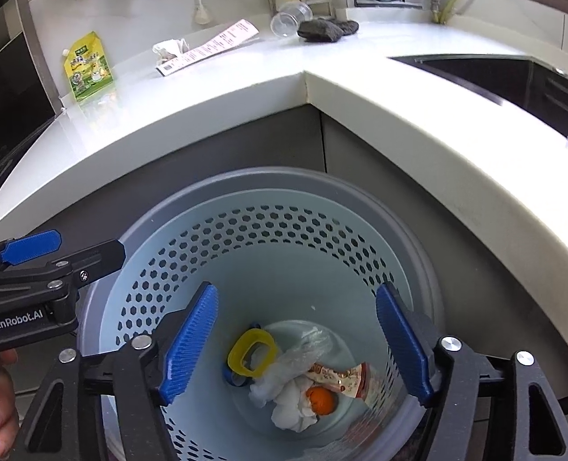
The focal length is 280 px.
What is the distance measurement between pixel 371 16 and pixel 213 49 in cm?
39.1

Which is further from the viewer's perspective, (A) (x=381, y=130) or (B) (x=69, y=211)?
(B) (x=69, y=211)

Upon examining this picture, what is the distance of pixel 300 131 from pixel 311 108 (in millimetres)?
29

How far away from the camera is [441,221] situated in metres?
0.166

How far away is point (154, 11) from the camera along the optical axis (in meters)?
0.503

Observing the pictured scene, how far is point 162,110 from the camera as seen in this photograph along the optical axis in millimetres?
230

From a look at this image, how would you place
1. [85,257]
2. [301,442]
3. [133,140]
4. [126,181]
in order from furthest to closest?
[301,442] → [126,181] → [133,140] → [85,257]

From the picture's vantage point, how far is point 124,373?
0.058 meters

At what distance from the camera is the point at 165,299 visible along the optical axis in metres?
0.274

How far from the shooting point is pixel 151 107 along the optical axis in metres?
0.248

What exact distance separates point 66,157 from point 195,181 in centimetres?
15.7

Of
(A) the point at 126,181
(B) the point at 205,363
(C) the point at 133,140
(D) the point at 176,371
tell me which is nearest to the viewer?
(D) the point at 176,371

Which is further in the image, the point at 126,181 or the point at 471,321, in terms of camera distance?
the point at 126,181

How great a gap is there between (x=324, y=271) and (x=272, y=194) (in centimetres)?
10.5

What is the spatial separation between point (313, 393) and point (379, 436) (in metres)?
0.240

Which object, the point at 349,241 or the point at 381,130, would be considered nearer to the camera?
the point at 381,130

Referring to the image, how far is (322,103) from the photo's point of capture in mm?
234

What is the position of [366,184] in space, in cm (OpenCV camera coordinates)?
(8.0, -4.5, 25.8)

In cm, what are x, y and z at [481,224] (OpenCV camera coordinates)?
(10.3, -0.2, 11.7)

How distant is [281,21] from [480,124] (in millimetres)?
405

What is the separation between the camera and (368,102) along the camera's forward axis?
0.557 feet

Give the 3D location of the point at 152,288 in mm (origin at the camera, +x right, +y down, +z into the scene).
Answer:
(-135, 59, 254)

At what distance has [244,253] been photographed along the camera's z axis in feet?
1.021
